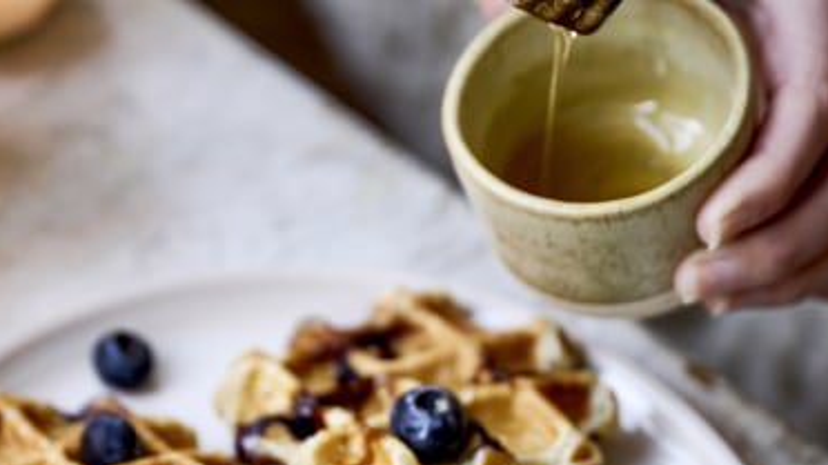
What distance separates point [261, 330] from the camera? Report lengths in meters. 0.600 meters
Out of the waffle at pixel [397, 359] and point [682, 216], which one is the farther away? The waffle at pixel [397, 359]
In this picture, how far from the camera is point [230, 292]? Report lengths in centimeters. 60.4 centimeters
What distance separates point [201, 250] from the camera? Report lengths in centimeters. 63.7 centimeters
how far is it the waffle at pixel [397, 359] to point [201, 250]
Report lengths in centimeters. 9.1 centimeters
